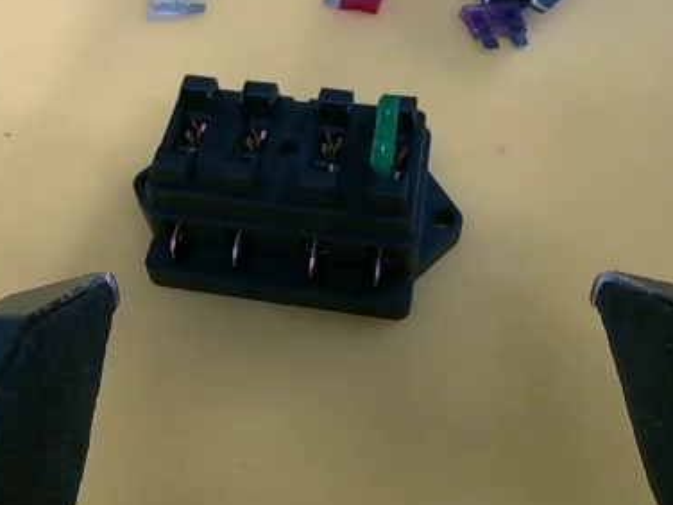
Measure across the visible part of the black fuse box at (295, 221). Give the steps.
Actual span ≈ 4.9 cm
Opposite edges: (287, 303), (309, 100)
Apparent span = sqrt((309 - 287)^2 + (303 - 100)^2) = 204 px
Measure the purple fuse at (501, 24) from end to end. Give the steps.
Actual span ≈ 1.7 cm
Opposite edges: (468, 27), (525, 23)
Apparent span = sqrt((525 - 468)^2 + (27 - 23)^2) = 57 px
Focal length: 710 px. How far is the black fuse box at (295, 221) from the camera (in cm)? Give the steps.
Depth = focal length * actual span / apparent span = 710 * 4.9 / 204 = 17.1 cm
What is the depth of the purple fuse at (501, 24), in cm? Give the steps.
Depth = focal length * actual span / apparent span = 710 * 1.7 / 57 = 21.2 cm
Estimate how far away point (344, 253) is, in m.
0.17
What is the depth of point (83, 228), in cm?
18.6
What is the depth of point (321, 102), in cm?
16.5
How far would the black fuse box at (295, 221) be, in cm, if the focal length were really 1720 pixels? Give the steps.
Depth = focal length * actual span / apparent span = 1720 * 4.9 / 204 = 41.3 cm
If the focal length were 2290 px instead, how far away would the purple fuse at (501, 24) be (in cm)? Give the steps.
Depth = focal length * actual span / apparent span = 2290 * 1.7 / 57 = 68.3 cm
